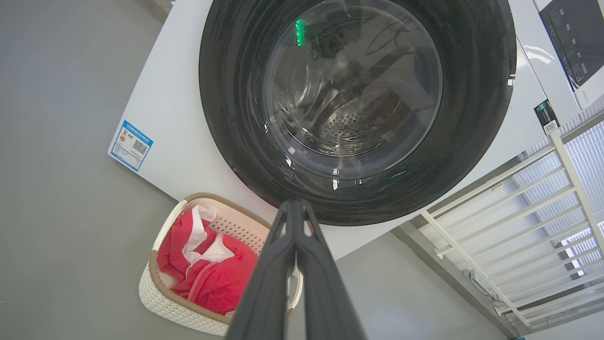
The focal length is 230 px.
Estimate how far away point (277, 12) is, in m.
0.307
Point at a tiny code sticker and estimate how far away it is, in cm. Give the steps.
Location: (133, 143)
Edge pixels: (116, 137), (146, 154)
Apparent span = √((146 − 116)² + (154 − 137)²) = 34 px
Physical span ≈ 6.8 cm
Depth = focal length × physical span ÷ apparent span = 230 × 6.8 ÷ 34 = 46.0 cm
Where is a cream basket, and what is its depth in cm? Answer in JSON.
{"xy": [238, 223], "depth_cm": 49.6}
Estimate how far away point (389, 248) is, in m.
1.225
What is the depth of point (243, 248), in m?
0.455
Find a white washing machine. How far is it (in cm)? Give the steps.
Location: (349, 104)
Edge pixels: (116, 129), (550, 129)
Apparent span = 550 − 116 = 434 px
Physical span ≈ 78.8 cm
Depth = focal length × physical span ÷ apparent span = 230 × 78.8 ÷ 434 = 41.8 cm
